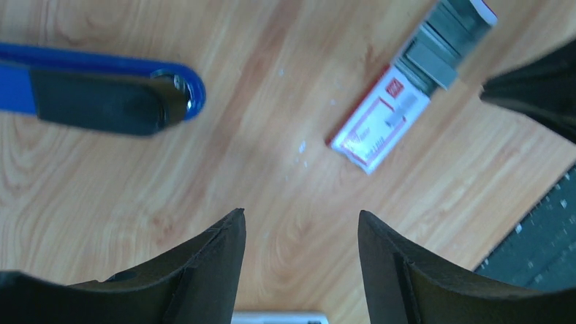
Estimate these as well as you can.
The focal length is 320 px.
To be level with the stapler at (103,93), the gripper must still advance 1.6 inches.
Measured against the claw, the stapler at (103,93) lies left.
